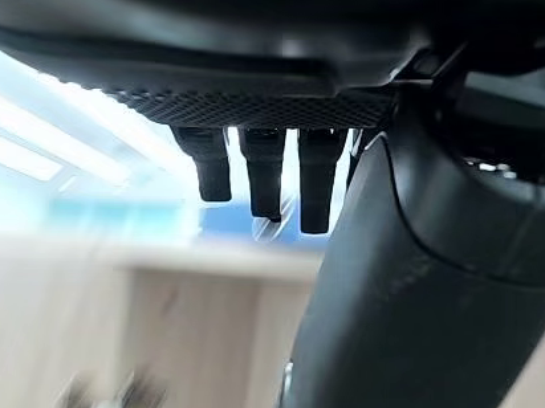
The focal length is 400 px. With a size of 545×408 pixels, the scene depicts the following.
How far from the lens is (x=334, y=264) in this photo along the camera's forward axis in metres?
0.07

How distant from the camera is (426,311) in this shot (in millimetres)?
59

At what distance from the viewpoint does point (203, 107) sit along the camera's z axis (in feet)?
0.27

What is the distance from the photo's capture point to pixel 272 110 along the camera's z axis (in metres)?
0.08

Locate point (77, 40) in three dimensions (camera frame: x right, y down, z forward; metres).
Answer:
(-0.026, -0.022, 0.057)

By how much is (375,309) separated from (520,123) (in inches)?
1.32

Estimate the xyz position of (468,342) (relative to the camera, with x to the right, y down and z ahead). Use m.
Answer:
(0.030, 0.021, 0.059)

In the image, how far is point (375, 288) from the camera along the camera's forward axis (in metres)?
0.06

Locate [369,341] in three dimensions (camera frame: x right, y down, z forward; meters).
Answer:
(0.016, 0.022, 0.064)

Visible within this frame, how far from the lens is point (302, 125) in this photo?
8.6cm

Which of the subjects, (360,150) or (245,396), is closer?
(360,150)

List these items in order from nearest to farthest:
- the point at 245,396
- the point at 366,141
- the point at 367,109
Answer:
1. the point at 367,109
2. the point at 366,141
3. the point at 245,396

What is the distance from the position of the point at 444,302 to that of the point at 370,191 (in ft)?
0.07

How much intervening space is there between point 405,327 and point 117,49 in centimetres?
5.8

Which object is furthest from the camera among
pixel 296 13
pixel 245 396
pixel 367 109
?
pixel 245 396

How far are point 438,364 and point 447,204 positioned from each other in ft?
0.09

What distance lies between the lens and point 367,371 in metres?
0.07

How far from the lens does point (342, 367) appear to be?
0.07 metres

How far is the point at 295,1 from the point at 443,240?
0.118 feet

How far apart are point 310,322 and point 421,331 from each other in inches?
0.96

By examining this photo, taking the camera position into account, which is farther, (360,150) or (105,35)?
(360,150)

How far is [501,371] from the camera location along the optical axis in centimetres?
6.1

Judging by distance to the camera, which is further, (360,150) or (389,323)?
(360,150)
